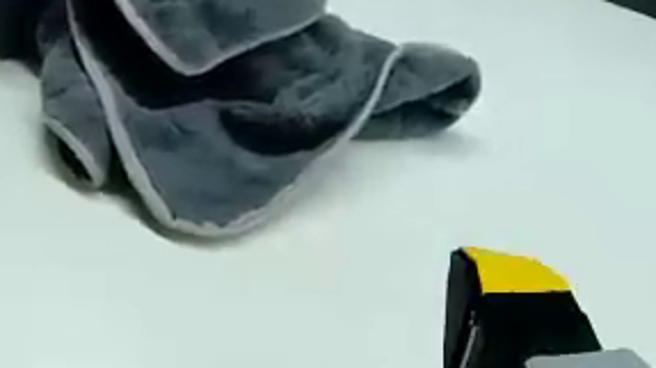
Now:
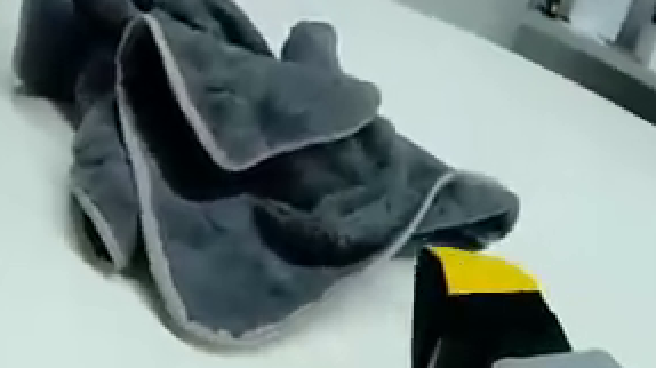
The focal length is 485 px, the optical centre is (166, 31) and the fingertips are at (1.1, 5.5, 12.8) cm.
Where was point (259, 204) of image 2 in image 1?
[223, 107]
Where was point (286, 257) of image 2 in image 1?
[257, 149]
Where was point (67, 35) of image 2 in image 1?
out of view
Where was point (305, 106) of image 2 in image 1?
[247, 4]
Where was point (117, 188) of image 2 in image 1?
[84, 109]
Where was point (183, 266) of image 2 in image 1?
[159, 171]
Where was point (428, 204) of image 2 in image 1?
[385, 77]
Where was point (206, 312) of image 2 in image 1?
[189, 207]
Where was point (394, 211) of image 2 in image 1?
[353, 88]
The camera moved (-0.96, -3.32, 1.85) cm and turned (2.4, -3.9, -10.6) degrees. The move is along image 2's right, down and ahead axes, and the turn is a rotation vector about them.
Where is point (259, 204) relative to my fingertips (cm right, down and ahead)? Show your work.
In image 1: (223, 107)
Lens distortion: too large to triangulate
Depth ≈ 24.7 cm
Right of the camera ≈ 5.0 cm
Down from the camera ≈ 9.3 cm
Offset = (right, down, depth) - fingertips = (5.0, 9.3, 24.7) - (1.1, 5.5, 12.8) = (3.9, 3.8, 11.9) cm
Between the fingers? no
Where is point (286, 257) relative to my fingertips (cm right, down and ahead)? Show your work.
In image 1: (257, 149)
Lens distortion: too large to triangulate
Depth ≈ 22.5 cm
Right of the camera ≈ 6.2 cm
Down from the camera ≈ 11.6 cm
Offset = (right, down, depth) - fingertips = (6.2, 11.6, 22.5) - (1.1, 5.5, 12.8) = (5.1, 6.1, 9.7) cm
Between the fingers? no
